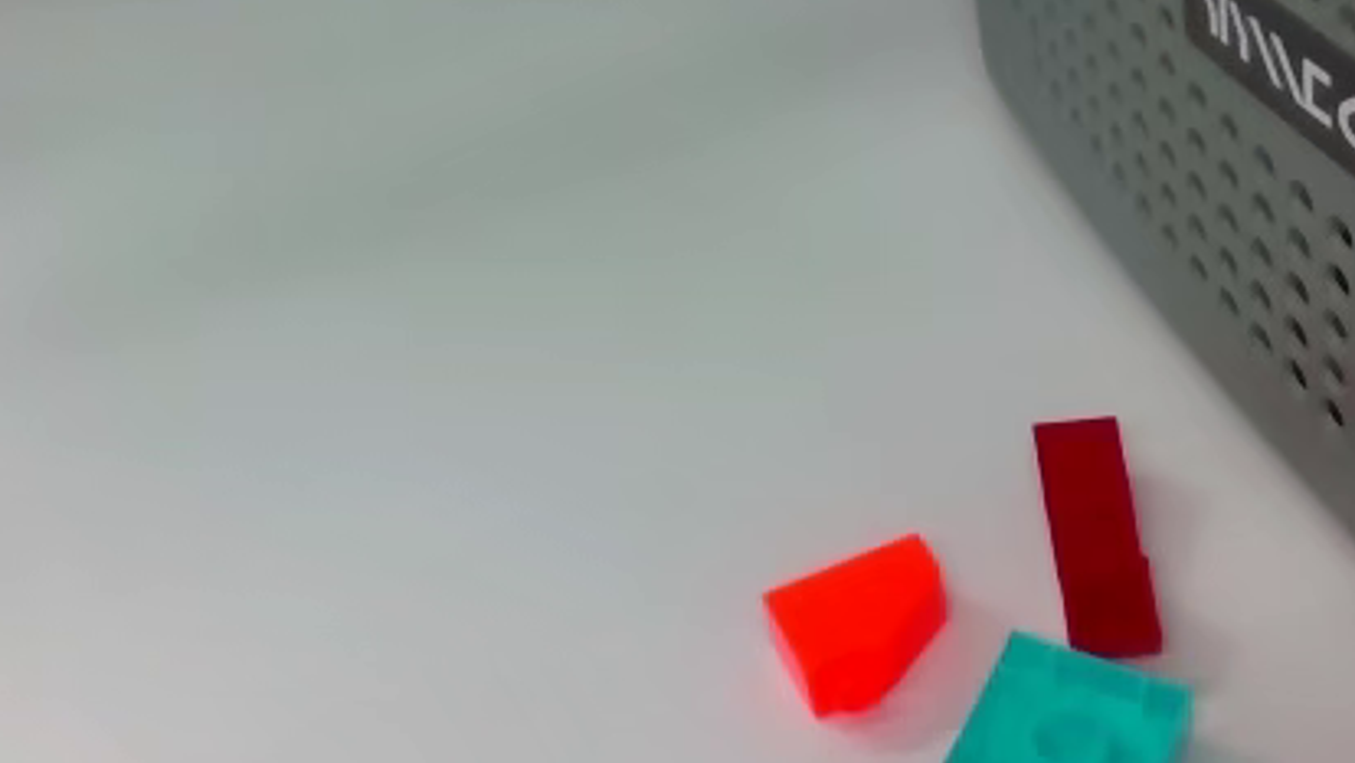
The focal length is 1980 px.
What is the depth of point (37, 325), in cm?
50.8
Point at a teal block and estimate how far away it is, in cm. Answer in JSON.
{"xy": [1068, 751], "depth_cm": 33.4}
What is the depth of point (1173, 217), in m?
0.368
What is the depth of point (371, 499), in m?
0.432
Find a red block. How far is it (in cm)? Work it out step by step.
Position in the image: (855, 620)
Opposite edges: (785, 663), (942, 598)
Span in pixels = √((942 − 785)² + (663 − 598)²) = 170 px
True span ≈ 3.2 cm
Depth = focal length × true span ÷ span in pixels = 1980 × 3.2 ÷ 170 = 37.3 cm
